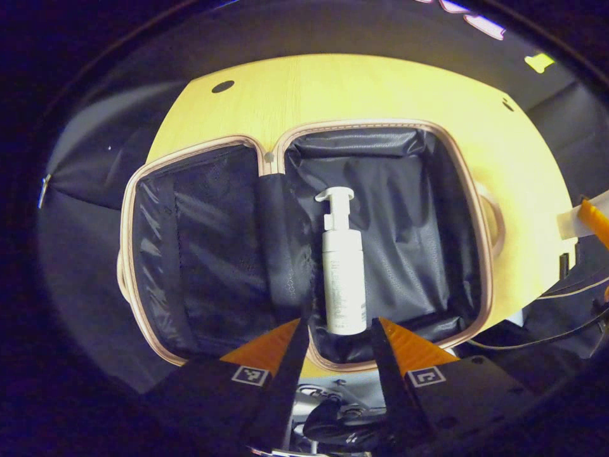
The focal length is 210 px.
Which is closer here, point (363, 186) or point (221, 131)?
point (363, 186)

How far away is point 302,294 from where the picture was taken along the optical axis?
18.7 cm

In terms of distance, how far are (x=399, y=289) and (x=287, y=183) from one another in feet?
0.650

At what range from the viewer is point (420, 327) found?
0.186 metres

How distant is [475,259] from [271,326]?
24.7 centimetres

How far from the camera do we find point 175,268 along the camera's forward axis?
21.8cm

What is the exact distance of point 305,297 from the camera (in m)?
0.192

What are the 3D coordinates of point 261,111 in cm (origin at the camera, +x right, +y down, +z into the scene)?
(-9.2, -24.6, 31.7)

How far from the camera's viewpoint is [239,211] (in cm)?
22.2

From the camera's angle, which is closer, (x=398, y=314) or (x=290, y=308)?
(x=290, y=308)

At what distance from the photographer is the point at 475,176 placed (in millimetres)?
258

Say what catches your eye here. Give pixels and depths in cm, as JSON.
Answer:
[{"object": "open pink-trimmed black-lined suitcase", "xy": [380, 124], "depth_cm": 21.5}, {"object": "white pump bottle", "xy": [342, 266], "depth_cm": 20.5}]

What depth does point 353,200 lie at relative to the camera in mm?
250

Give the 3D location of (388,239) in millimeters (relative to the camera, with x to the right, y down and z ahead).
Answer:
(104, 16, 237)

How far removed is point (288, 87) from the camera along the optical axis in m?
0.323

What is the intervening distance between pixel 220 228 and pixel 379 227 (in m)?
0.192

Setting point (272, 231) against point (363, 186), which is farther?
point (363, 186)

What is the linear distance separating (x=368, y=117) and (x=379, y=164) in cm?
12.5
